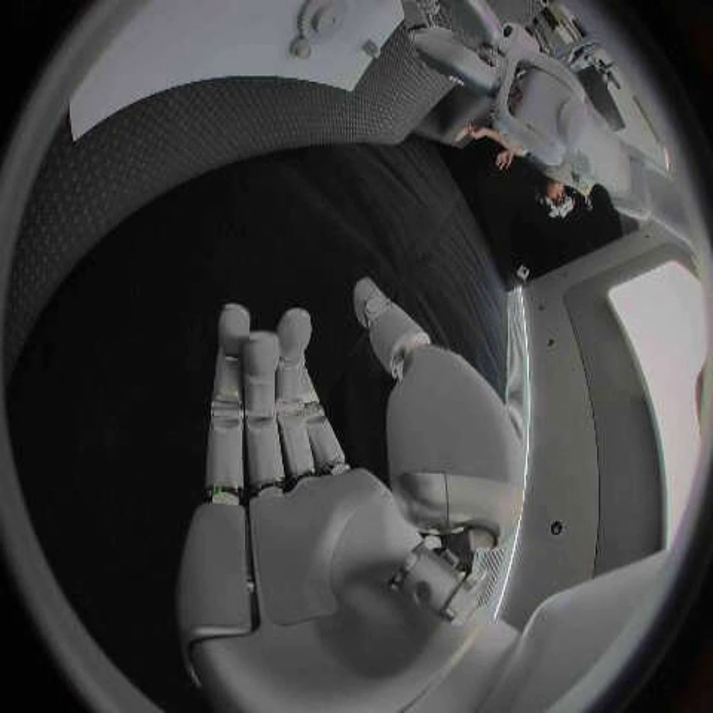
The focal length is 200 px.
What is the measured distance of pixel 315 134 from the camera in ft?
0.976
